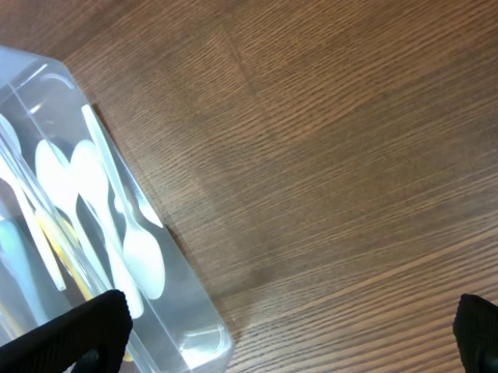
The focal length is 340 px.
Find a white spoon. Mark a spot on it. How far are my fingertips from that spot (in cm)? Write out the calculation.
Where the fingertips would meet: at (290, 308), depth ≈ 9.5 cm
White spoon: at (88, 172), depth ≈ 28.2 cm
Ahead = object depth - fingertip depth = 28.2 - 9.5 = 18.7 cm
Right of the fingertips ≈ -17.1 cm
Down from the fingertips ≈ -4.6 cm
Distance = √(ahead² + right² + down²) = √(18.7² + (-17.1)² + (-4.6)²) = 25.8 cm
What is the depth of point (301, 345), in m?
0.281
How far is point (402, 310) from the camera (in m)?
0.259
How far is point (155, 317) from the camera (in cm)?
29.8
